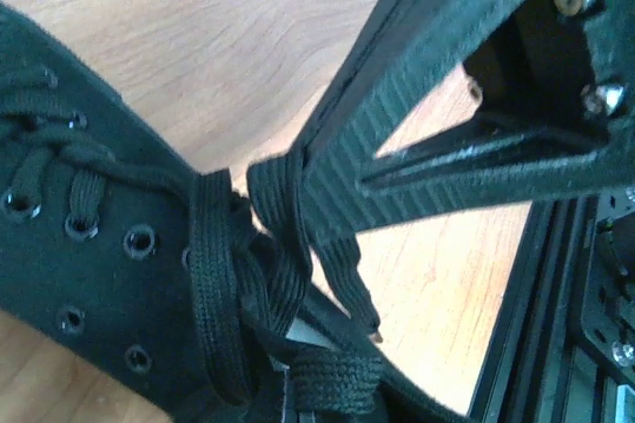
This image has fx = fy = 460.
1. Depth of the knot near (332, 381) from the viewer? Use mm. No need to be exact.
Estimated at 78 millimeters.
2. Give me the width of the knot near (332, 381), please. Use mm. No need to be exact.
15 millimeters wide.
